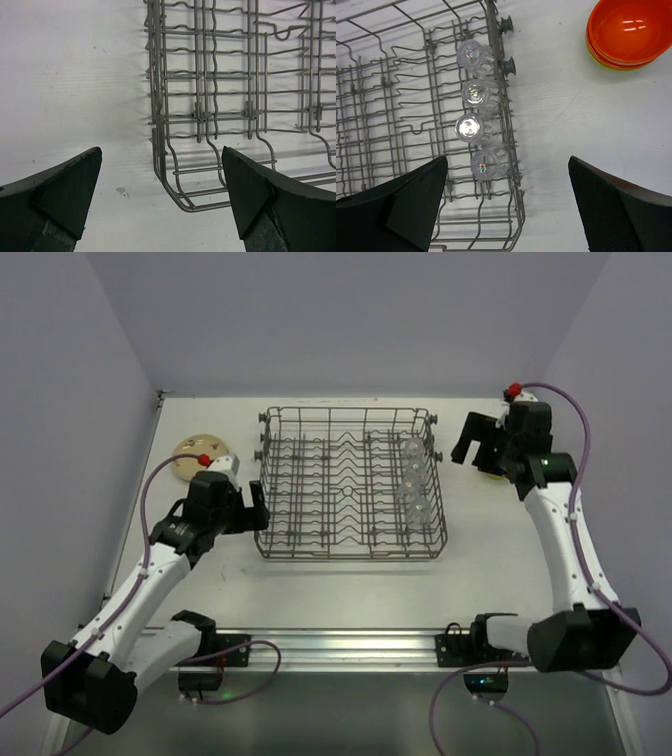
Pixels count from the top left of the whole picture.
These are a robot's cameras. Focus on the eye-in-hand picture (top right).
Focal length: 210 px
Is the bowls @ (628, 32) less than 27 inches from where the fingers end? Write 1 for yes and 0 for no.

1

